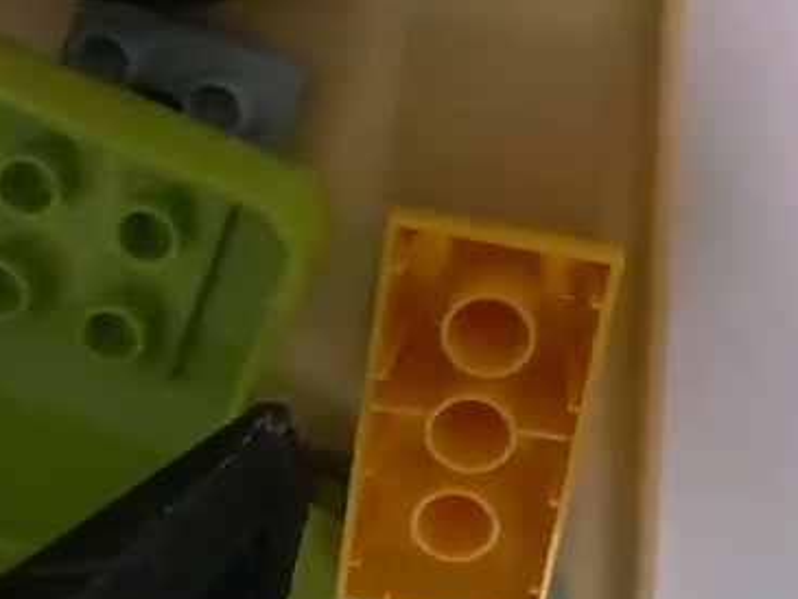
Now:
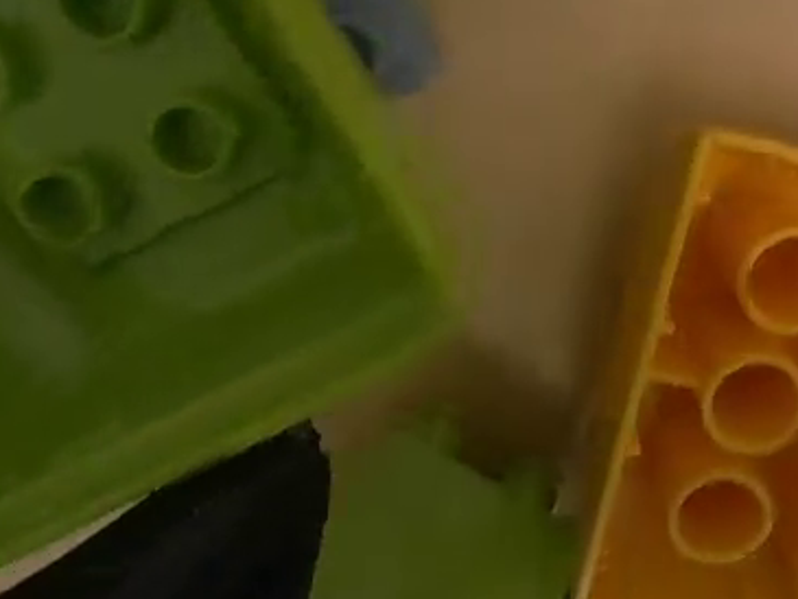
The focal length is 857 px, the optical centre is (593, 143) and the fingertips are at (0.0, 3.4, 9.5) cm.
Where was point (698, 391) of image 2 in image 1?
[421, 423]
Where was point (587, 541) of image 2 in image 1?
[341, 542]
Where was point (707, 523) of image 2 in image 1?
[443, 529]
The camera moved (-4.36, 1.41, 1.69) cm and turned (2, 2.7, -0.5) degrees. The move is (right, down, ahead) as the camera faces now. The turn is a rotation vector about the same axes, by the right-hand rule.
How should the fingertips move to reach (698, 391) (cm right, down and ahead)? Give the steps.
In image 1: (421, 423)
Lens distortion: small
Corrected for the turn = (421, 423) rotated by (-2, -2.7, 0.5) degrees = (374, 458)
Shift in x = 374 - 698 = -324 px
Pixels from centre = 374 - 593 = -219 px
Depth = (focal length × move right - pixels from centre × move ahead) / shift = (857 × (-4.36) - (-219) × 1.69) / (-324) = (-3736.52 - (-370.11)) / (-324) = -3366.41 / (-324) = 10.4 cm
Right of the camera = (x - centre x) × depth / focal length = (698 - 593) × 10.4 / 857 = 1.3 cm
Down from the camera = (y - centre y) × depth / focal length = (391 - 143) × 10.4 / 857 = 3.0 cm
Offset = (right, down, depth) - fingertips = (1.3, 3.0, 10.4) - (0.0, 3.4, 9.5) = (1.3, -0.4, 0.9) cm
Between the fingers? maybe
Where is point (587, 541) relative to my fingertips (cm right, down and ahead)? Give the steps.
In image 1: (341, 542)
Lens distortion: small
Corrected for the turn = (341, 542) rotated by (-2, -2.7, 0.5) degrees = (288, 583)
Shift in x = 288 - 587 = -299 px
Pixels from centre = 288 - 593 = -305 px
Depth = (focal length × move right - pixels from centre × move ahead) / shift = (857 × (-4.36) - (-305) × 1.69) / (-299) = (-3736.52 - (-515.45)) / (-299) = -3221.07 / (-299) = 10.8 cm
Right of the camera = (x - centre x) × depth / focal length = (587 - 593) × 10.8 / 857 = -0.1 cm
Down from the camera = (y - centre y) × depth / focal length = (541 - 143) × 10.8 / 857 = 5.0 cm
Offset = (right, down, depth) - fingertips = (-0.1, 5.0, 10.8) - (0.0, 3.4, 9.5) = (-0.1, 1.6, 1.3) cm
Between the fingers? no
